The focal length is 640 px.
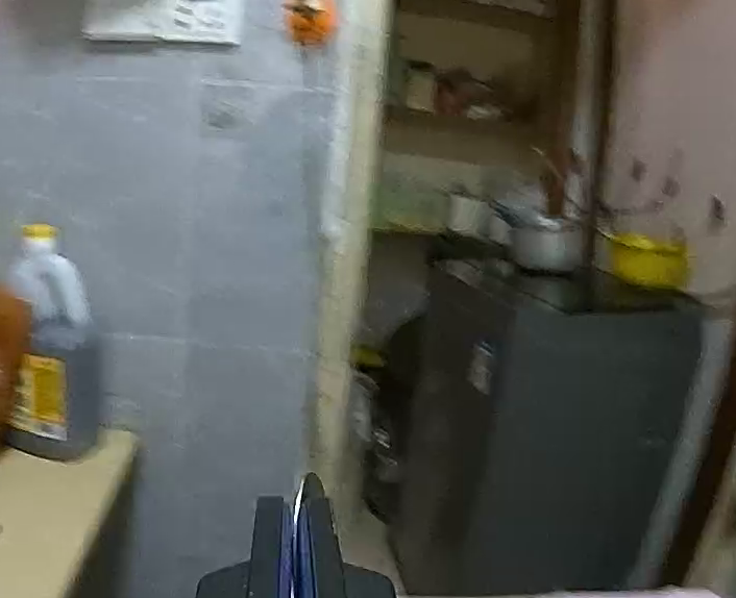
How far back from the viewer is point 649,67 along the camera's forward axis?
62.19 inches

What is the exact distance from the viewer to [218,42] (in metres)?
0.66

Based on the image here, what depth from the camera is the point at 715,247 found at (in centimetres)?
129.7

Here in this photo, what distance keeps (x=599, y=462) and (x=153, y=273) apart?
100.2 centimetres

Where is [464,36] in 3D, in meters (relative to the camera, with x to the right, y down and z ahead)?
(0.338, -0.877, 2.016)

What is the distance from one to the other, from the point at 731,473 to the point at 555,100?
1.40 m

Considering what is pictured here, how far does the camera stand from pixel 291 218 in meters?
0.72

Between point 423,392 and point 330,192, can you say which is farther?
point 423,392

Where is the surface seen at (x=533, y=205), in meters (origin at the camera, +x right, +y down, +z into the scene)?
(0.520, -0.295, 1.963)

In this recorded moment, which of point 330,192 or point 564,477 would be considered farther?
point 564,477

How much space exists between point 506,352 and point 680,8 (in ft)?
3.44

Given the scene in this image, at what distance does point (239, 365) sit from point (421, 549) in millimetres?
989

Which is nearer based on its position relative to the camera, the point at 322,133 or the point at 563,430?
the point at 322,133

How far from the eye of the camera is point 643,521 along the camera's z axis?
135.1 centimetres

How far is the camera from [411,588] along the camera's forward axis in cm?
156.2

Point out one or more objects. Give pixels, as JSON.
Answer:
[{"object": "thin metal utensil", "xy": [303, 495]}, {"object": "open doorway", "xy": [571, 209]}]

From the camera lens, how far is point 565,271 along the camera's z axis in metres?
1.50

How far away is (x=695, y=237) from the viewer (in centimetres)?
137.5
